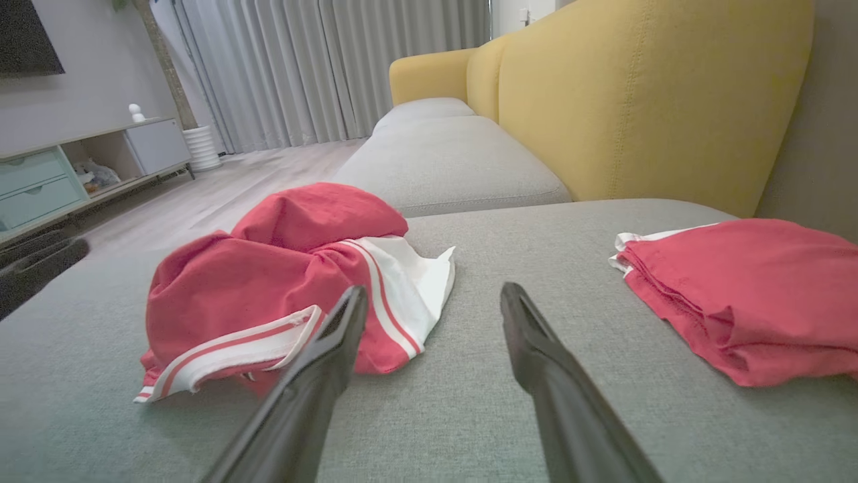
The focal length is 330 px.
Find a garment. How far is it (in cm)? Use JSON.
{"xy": [249, 287], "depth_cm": 19.8}
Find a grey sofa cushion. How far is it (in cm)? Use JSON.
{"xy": [448, 165], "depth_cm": 73.7}
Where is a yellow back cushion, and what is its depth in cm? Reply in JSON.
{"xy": [651, 84], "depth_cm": 49.3}
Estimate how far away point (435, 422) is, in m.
0.193
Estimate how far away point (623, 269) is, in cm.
29.4
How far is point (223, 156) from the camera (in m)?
3.557
